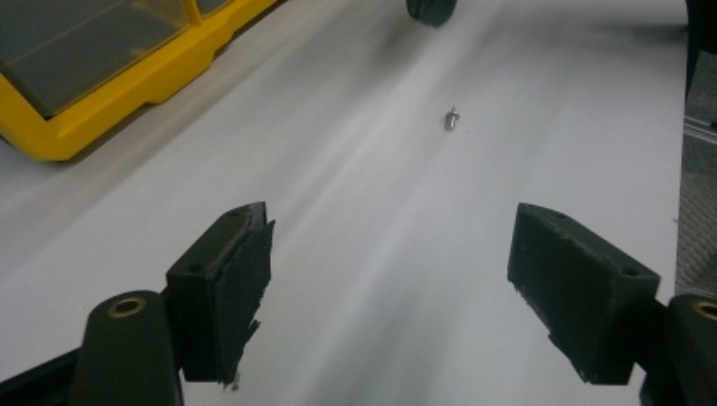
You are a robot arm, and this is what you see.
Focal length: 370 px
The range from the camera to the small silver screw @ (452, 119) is 25.4 centimeters.
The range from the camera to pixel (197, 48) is 26.0 centimeters.
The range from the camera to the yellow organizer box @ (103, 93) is 22.3 centimeters.
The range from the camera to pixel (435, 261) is 20.0 centimeters.
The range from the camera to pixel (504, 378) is 16.9 centimeters.
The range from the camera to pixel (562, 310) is 8.0 centimeters.
